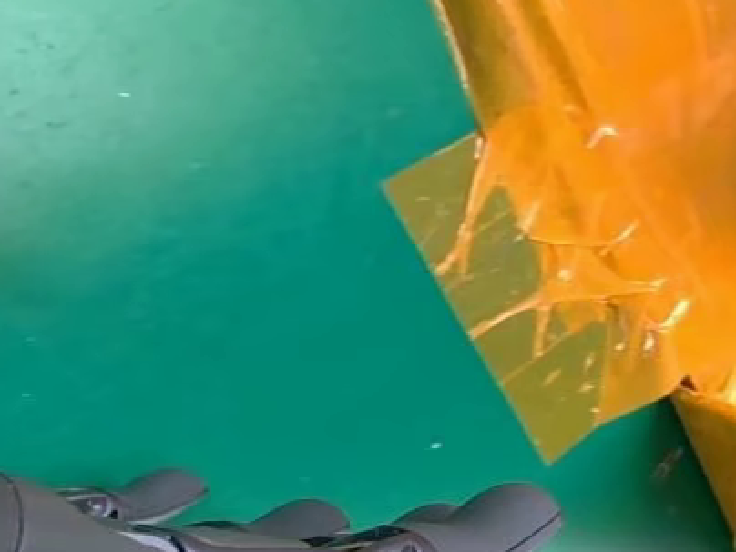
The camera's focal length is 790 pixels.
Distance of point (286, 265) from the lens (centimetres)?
23.1
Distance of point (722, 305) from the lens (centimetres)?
37.0
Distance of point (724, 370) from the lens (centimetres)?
37.2
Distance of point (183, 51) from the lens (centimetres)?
20.7
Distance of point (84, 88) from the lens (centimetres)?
19.2
